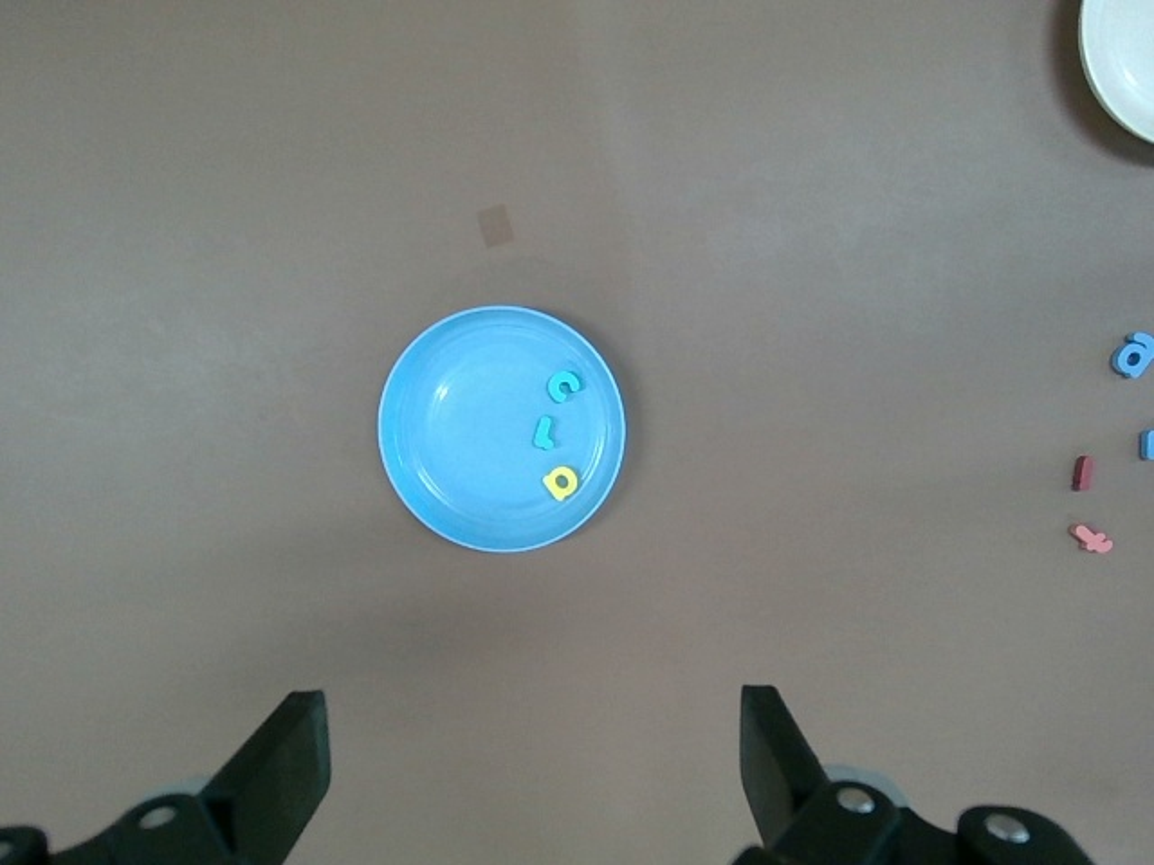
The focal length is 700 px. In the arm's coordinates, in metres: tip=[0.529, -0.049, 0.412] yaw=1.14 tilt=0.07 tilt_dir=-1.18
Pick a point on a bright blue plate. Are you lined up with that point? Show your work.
Bright blue plate: at (466, 400)
Going straight down, the gripper lands at: (593, 447)
Gap right in the image ≈ -0.103 m
Gap up in the image ≈ 0.041 m
Image right, in the arm's axes = (cos(yaw), sin(yaw)) = (cos(1.14), sin(1.14)) = (0.418, 0.909)
Image up, in the arm's axes = (-sin(yaw), cos(yaw)) = (-0.909, 0.418)
Move = gap right × image right + gap up × image up = -0.103 × (0.418, 0.909) + 0.041 × (-0.909, 0.418) = (-0.080, -0.076) m
Goal = tip + move = (0.529, -0.049) + (-0.080, -0.076) = (0.449, -0.125) m
Length of the move = √((-0.080)² + (-0.076)²) = 0.110 m
Lined up (within 0.02 m)? 0.110 ≥ 0.02, so no
